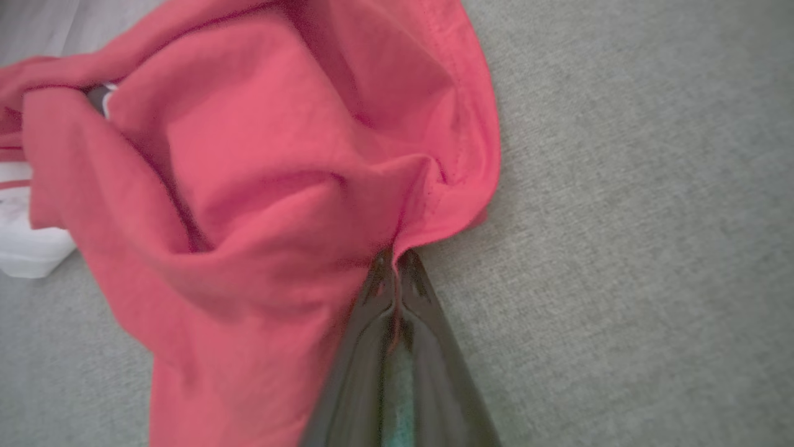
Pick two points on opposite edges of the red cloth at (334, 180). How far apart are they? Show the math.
Physical size ≈ 14.9 cm
Endpoints: (96, 278), (496, 115)
Apparent size = √((496 − 96)² + (278 − 115)²) = 432 px
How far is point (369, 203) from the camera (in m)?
0.09
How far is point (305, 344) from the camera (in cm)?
8.2
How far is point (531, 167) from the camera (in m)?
0.10
